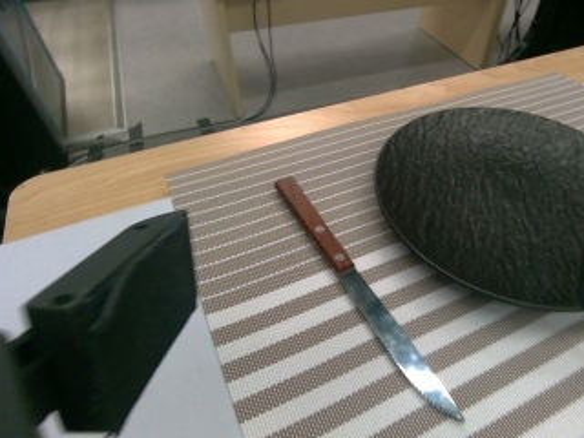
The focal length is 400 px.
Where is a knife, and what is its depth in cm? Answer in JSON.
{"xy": [364, 294], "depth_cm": 24.8}
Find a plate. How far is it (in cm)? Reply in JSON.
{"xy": [513, 199], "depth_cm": 30.3}
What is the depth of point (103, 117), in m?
1.620
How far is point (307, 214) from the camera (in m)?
0.287
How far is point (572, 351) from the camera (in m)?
0.230
